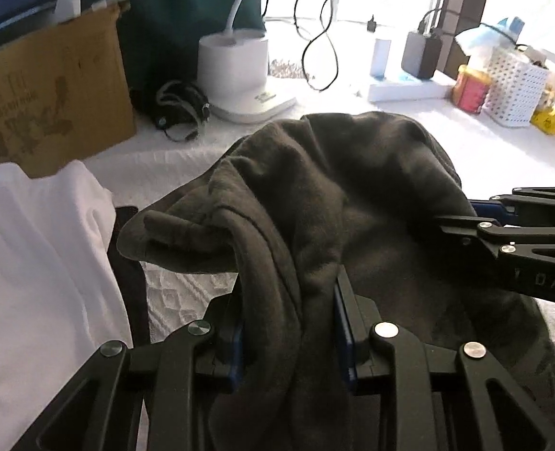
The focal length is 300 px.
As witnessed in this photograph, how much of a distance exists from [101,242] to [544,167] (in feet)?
1.612

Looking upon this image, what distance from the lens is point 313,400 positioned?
0.281 ft

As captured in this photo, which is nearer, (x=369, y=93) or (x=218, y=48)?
(x=218, y=48)

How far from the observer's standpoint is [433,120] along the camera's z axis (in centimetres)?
32.2

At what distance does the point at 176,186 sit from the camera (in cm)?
21.7

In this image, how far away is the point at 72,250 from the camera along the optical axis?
0.445ft

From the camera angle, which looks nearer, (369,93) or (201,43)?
(201,43)

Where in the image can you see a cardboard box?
(23, 107)

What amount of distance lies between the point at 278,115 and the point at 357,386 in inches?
10.89

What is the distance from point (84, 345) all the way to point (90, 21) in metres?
0.213

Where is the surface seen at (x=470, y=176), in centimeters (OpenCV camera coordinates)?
(19.7, -4.6, 25.1)

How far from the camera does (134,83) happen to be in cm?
28.7

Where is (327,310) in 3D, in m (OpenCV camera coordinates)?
(0.017, 0.030, 0.100)

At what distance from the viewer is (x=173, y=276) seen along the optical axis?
170 millimetres

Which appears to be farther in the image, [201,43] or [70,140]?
[201,43]

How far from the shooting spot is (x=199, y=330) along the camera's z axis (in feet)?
0.267

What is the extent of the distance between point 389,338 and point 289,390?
0.039 metres

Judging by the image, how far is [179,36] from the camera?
25.6 cm
